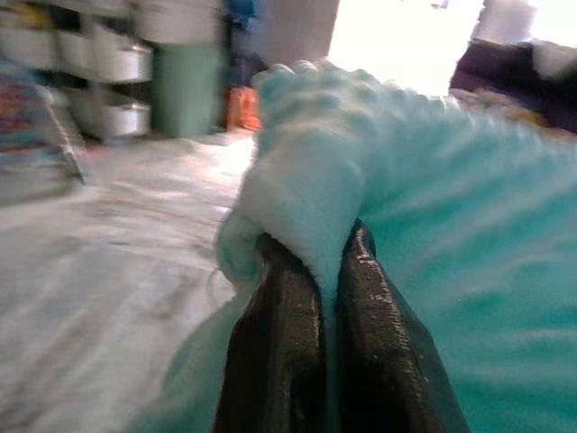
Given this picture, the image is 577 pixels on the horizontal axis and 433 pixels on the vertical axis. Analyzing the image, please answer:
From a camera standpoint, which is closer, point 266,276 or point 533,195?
point 266,276

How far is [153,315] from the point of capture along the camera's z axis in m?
1.041

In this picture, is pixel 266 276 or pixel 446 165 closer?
pixel 266 276

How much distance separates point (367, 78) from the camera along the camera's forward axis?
16.0 cm

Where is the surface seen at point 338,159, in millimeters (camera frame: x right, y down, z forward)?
(12, -14, 93)

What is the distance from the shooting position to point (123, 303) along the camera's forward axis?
1060 mm

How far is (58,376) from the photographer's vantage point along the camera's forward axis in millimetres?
867

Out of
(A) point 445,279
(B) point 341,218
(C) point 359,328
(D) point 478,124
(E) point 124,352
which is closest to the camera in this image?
(C) point 359,328

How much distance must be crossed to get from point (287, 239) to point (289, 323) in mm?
20

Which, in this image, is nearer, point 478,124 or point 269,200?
point 269,200

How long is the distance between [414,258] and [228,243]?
56mm

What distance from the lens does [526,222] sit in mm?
127

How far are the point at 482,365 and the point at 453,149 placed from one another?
85 mm

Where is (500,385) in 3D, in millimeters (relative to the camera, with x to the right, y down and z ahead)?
(49, 40, 86)

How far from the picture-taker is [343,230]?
0.268ft

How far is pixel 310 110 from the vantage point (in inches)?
5.11

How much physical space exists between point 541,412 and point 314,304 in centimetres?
6.2

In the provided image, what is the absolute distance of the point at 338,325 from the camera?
2.71 inches

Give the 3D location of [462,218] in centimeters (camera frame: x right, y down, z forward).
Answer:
(5.8, 0.1, 12.4)

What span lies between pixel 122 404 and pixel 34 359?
25.4cm

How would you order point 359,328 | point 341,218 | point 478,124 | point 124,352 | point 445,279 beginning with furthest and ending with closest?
point 124,352 > point 478,124 > point 445,279 > point 341,218 > point 359,328

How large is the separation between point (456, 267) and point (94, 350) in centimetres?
103.5

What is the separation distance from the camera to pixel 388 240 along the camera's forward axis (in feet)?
0.371
